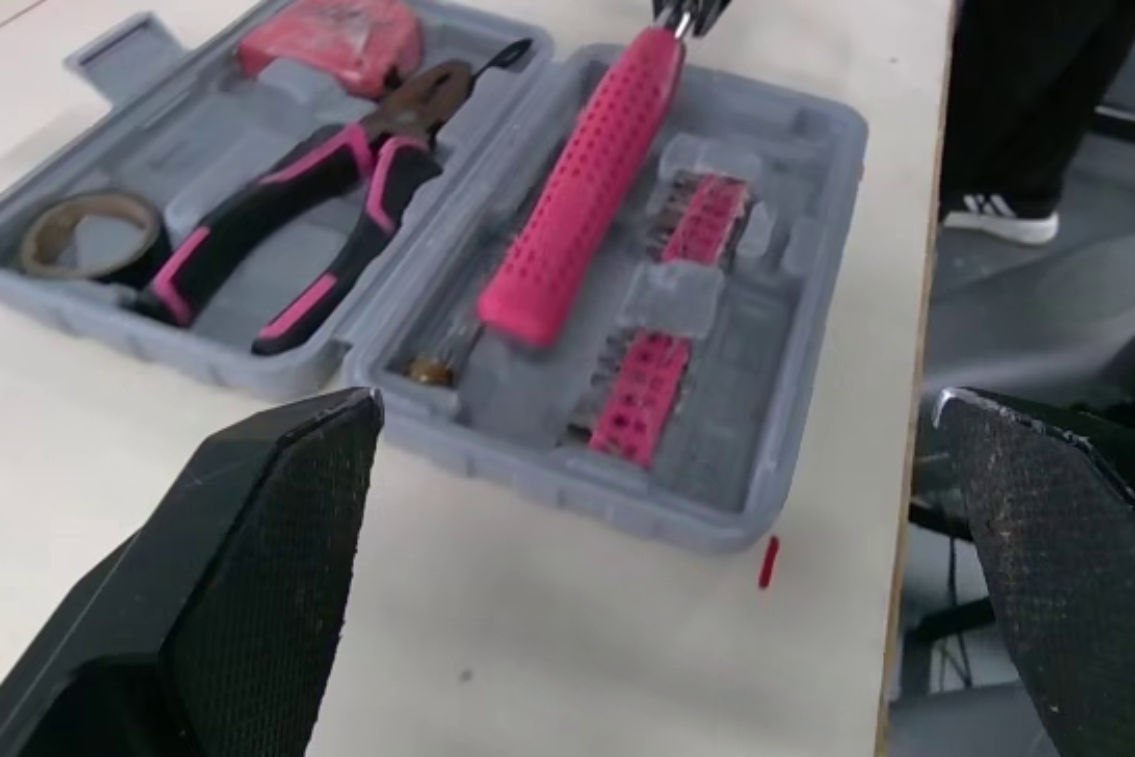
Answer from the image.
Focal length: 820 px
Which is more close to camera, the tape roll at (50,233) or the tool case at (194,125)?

tape roll

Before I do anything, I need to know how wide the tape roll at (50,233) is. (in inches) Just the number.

1.6

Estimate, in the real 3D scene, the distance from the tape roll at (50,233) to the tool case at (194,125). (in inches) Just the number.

2.6

